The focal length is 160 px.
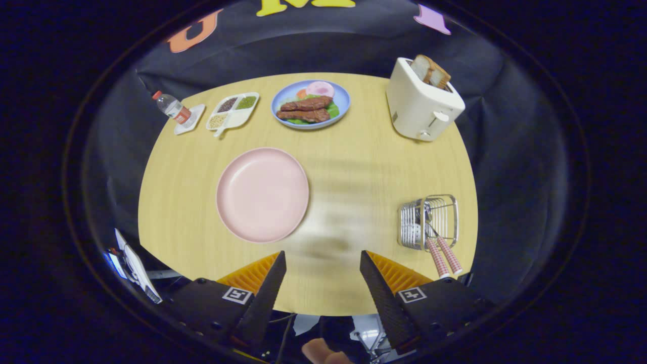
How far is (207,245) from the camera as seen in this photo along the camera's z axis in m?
0.283

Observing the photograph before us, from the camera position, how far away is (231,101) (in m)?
0.397

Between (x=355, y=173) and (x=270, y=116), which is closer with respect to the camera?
(x=355, y=173)

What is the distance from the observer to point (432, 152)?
36.6 centimetres

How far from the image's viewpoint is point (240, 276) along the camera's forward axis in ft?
0.282

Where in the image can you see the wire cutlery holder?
(428,221)

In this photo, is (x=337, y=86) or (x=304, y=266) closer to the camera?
(x=304, y=266)

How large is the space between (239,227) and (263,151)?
0.195 meters

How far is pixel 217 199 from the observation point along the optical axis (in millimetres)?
292

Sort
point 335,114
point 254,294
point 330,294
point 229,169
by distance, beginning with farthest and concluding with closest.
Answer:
point 335,114 → point 229,169 → point 330,294 → point 254,294

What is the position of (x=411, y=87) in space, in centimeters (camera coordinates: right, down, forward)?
(16.7, -22.7, 23.3)

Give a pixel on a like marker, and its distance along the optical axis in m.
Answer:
(412,294), 0.060 m

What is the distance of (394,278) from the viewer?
8.9cm

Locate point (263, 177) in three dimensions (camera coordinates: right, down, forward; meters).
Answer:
(-0.141, -0.023, 0.335)

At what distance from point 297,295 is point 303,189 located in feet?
0.842

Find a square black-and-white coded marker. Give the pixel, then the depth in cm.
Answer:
(237, 294), 5.9 cm

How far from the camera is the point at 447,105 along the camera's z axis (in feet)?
0.691

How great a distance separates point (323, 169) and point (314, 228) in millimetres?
141

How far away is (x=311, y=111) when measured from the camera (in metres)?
0.359

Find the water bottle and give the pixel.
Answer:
(172, 107)

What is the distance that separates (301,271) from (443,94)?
1.618ft
